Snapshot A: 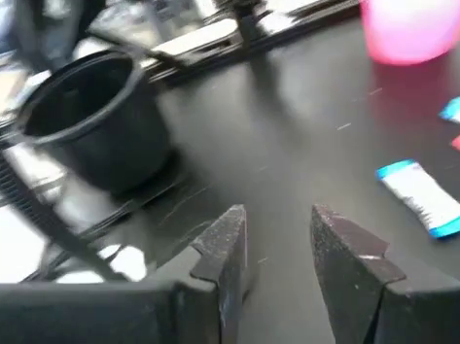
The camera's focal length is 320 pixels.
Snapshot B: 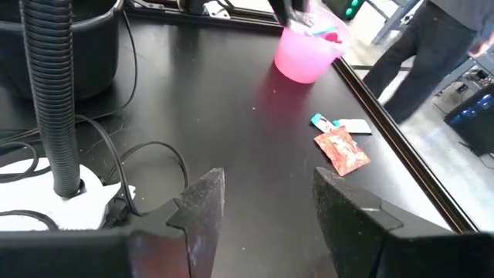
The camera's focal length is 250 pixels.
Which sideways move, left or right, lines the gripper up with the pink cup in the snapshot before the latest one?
right
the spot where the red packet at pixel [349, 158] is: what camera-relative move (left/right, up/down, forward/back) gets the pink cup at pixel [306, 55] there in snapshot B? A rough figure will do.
right: 7 centimeters; down: 20 centimeters; back: 5 centimeters
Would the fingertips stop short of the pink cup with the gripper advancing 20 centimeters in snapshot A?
yes
